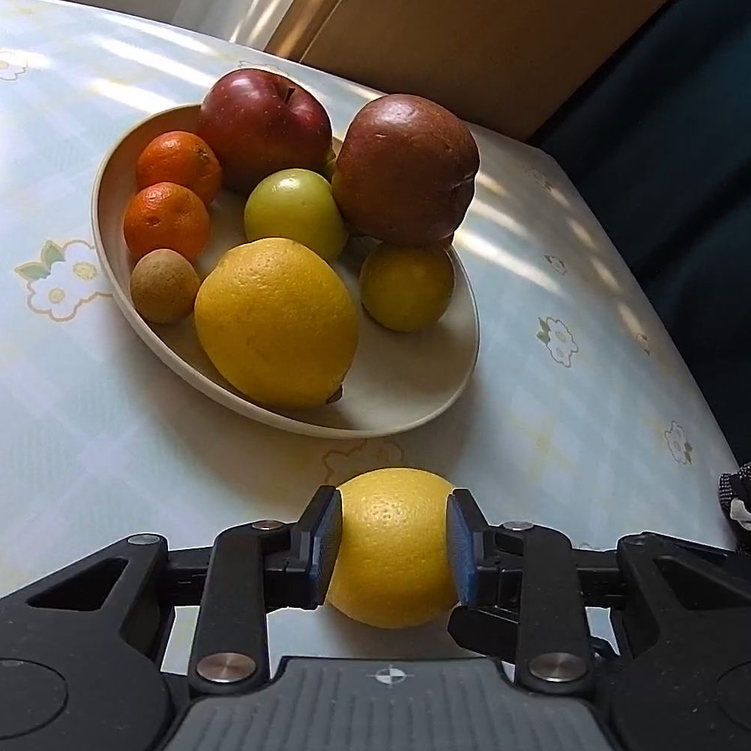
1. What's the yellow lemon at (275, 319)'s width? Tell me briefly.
60 millimetres or so.
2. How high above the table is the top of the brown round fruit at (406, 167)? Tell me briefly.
It reaches 102 millimetres.
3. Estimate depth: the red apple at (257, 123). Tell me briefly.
Approximately 228 millimetres.
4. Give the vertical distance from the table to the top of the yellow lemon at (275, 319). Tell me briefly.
It reaches 58 millimetres.
